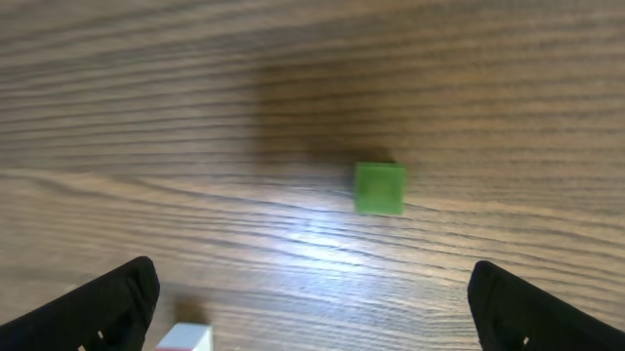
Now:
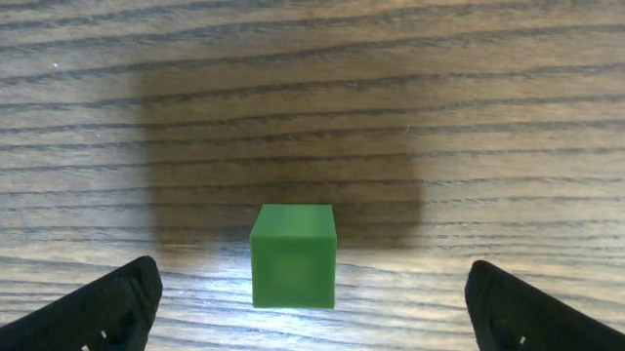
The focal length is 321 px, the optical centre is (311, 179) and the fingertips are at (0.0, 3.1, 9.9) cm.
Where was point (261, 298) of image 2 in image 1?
[360, 204]
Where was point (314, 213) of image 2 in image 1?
[389, 164]
